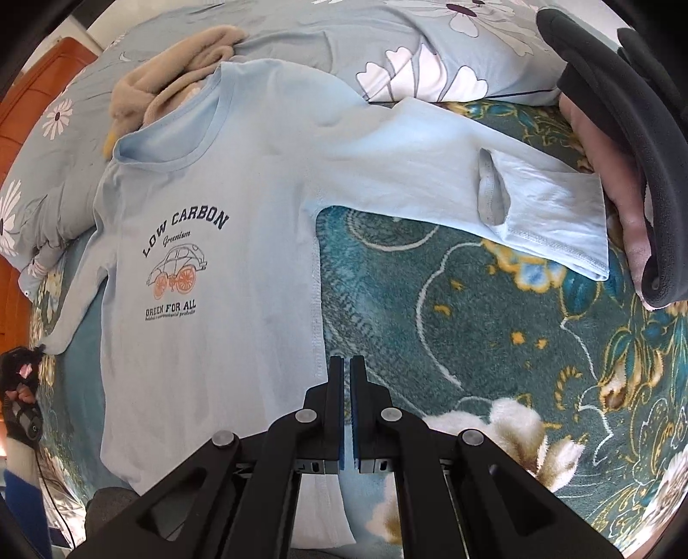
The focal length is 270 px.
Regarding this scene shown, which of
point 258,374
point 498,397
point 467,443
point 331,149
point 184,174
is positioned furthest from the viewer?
point 184,174

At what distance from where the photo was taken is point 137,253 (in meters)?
0.24

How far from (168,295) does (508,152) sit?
32.6cm

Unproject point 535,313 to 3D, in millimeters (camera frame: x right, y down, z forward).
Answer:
(128, 11, 141)

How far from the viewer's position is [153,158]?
0.23m

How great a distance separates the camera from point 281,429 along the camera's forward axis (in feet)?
0.23

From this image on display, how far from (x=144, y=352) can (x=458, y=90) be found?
400 mm

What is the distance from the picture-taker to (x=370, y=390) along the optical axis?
93mm

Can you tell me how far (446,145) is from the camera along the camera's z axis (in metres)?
0.17

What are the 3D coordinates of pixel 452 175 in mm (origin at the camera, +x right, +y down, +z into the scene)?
(81, -90, 170)

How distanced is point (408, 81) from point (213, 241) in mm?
233

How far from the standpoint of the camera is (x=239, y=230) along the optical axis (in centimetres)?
20.0

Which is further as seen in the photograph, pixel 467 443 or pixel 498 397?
pixel 498 397

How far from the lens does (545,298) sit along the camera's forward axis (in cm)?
14.1

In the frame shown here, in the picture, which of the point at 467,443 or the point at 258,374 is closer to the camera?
the point at 467,443

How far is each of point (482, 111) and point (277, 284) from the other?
0.806 ft

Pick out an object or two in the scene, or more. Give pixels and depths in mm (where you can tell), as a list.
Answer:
- beige garment [172, 65]
- orange wooden headboard [35, 99]
- pale blue flowered duvet [430, 65]
- light blue long-sleeved shirt [224, 181]: 215 mm
- teal floral blanket [473, 327]: 152 mm

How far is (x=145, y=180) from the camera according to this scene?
9.58 inches
